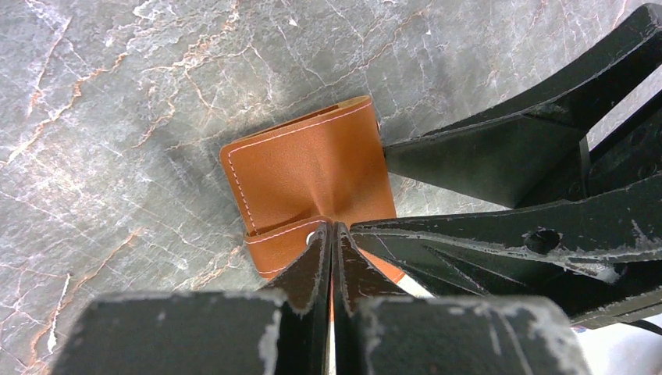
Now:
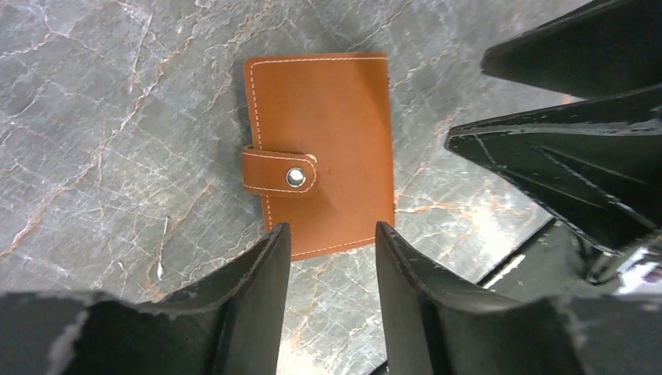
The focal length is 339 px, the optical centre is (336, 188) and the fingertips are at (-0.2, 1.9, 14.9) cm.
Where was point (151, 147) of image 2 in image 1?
[53, 186]
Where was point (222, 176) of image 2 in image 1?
[150, 226]
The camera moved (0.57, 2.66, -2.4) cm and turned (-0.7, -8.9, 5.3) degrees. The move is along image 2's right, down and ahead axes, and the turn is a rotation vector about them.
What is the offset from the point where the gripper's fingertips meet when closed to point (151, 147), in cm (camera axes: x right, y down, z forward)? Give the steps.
Same point in image 1: (53, 186)
Lens distortion: small
Without the rotation = (53, 186) rotated by (0.7, 8.9, -5.3) degrees = (133, 203)
Parallax in y = 203 - 147 = 56 px
Pixels from centre = 203 - 188 = 15 px
Depth = (focal length * move down - pixels from centre * move ahead) / parallax = (339 * 2.66 - 15 * (-2.4)) / 56 = (901.74 - (-36)) / 56 = 937.74 / 56 = 16.7 cm
Right of the camera = (x - centre x) * depth / focal length = (151 - 336) * 16.7 / 339 = -9.1 cm
Down from the camera = (y - centre y) * depth / focal length = (147 - 188) * 16.7 / 339 = -2.0 cm
From the fingertips = (right, down, depth) - fingertips = (-9.1, -2.0, 16.7) - (-0.2, 1.9, 14.9) = (-8.9, -3.9, 1.8) cm
Between the fingers? no
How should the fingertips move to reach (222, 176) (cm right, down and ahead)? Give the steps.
Same point in image 1: (150, 226)
Lens distortion: small
Without the rotation = (150, 226) rotated by (0.7, 8.9, -5.3) degrees = (217, 233)
Parallax in y = 233 - 176 = 57 px
Pixels from centre = 233 - 188 = 45 px
Depth = (focal length * move down - pixels from centre * move ahead) / parallax = (339 * 2.66 - 45 * (-2.4)) / 57 = (901.74 - (-108)) / 57 = 1009.74 / 57 = 17.7 cm
Right of the camera = (x - centre x) * depth / focal length = (222 - 336) * 17.7 / 339 = -6.0 cm
Down from the camera = (y - centre y) * depth / focal length = (176 - 188) * 17.7 / 339 = -0.6 cm
From the fingertips = (right, down, depth) - fingertips = (-6.0, -0.6, 17.7) - (-0.2, 1.9, 14.9) = (-5.8, -2.5, 2.8) cm
Between the fingers? no
